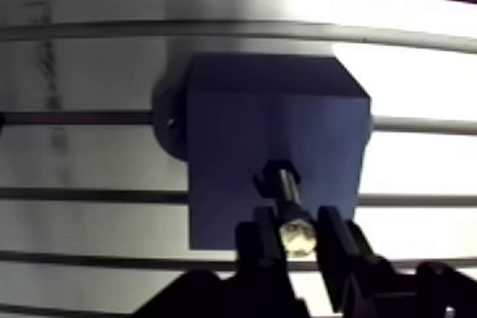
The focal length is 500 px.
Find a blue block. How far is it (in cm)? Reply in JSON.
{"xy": [276, 105], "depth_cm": 19.6}
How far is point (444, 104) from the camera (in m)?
0.26
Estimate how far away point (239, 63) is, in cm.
23.5
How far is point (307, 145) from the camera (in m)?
0.20
